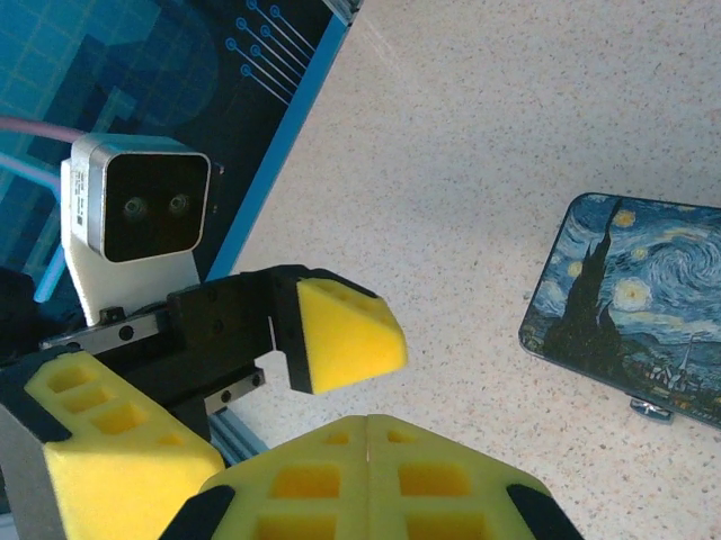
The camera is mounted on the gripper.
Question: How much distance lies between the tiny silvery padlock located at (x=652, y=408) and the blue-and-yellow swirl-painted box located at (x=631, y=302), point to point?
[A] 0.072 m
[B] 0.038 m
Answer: [A] 0.072 m

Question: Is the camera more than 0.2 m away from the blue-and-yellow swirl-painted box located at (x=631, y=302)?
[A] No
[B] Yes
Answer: [B] Yes

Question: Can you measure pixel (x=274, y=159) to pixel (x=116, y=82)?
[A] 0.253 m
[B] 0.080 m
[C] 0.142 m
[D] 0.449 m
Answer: [A] 0.253 m

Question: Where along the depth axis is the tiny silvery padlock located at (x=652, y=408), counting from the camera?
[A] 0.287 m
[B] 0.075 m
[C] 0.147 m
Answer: [A] 0.287 m

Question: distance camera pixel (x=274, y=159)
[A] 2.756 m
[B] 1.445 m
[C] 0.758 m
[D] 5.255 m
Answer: [C] 0.758 m

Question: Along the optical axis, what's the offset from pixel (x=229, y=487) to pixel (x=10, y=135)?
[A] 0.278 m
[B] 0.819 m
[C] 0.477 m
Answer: [C] 0.477 m

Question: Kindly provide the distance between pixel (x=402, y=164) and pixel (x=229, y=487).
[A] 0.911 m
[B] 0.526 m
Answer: [B] 0.526 m

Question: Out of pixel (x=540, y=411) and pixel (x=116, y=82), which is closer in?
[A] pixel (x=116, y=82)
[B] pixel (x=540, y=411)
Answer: [B] pixel (x=540, y=411)

